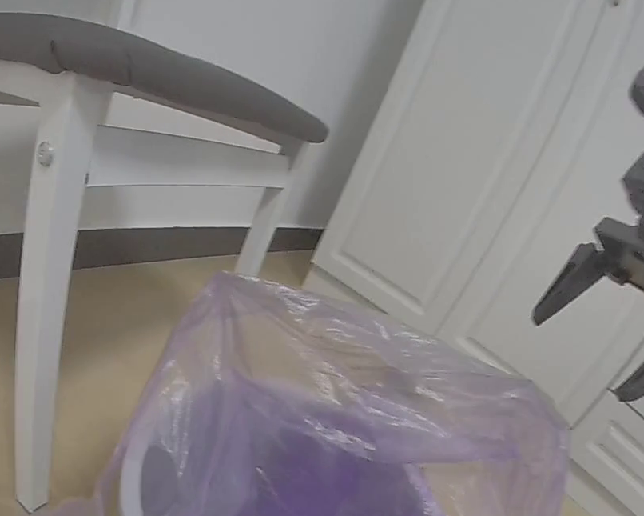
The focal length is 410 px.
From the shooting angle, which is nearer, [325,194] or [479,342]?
[479,342]

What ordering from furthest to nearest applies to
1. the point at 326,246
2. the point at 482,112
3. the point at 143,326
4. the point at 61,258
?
the point at 326,246
the point at 482,112
the point at 143,326
the point at 61,258

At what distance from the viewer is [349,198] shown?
3.744 ft

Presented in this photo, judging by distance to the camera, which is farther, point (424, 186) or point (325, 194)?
point (325, 194)

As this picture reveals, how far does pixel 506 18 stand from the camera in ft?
3.01

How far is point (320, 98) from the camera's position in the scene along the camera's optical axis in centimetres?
119.7

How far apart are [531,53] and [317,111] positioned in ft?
1.92

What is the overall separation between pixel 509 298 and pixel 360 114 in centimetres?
78.1

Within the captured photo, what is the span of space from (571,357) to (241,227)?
917 millimetres

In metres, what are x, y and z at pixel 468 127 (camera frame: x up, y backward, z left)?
(0.308, -0.984, -0.348)

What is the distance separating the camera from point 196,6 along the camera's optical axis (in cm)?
74.7

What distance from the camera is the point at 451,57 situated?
990mm

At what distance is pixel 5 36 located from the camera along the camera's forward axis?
0.19 m

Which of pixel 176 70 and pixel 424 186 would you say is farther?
pixel 424 186

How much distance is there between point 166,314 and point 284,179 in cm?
43.3

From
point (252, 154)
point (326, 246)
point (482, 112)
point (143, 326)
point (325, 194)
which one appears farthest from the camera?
point (325, 194)

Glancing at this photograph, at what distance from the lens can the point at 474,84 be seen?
971 mm

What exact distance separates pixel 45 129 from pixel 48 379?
191mm

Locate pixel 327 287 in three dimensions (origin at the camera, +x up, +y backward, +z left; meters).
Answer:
(-0.082, -1.191, -0.018)

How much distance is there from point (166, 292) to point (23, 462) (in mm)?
600

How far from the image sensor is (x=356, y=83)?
4.306 ft

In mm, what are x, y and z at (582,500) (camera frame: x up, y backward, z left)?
(-541, -854, -675)

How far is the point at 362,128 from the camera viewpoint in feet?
4.80
